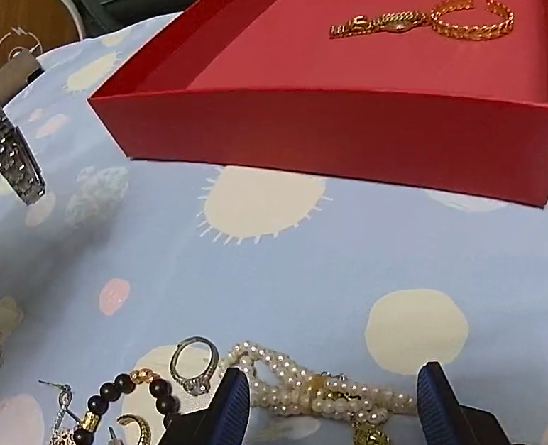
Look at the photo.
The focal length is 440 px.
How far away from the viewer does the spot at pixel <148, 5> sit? The depth is 106.5 centimetres.
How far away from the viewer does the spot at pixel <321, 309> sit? The depth is 15.5 centimetres.
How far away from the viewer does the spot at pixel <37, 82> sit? The depth is 48.1 centimetres.
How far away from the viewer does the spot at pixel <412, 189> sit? The depth is 17.8 centimetres.
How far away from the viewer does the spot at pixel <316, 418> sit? The depth is 13.0 centimetres.
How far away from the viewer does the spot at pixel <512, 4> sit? The depth is 25.9 centimetres.
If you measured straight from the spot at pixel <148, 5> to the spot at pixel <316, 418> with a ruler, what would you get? About 120.3 centimetres.
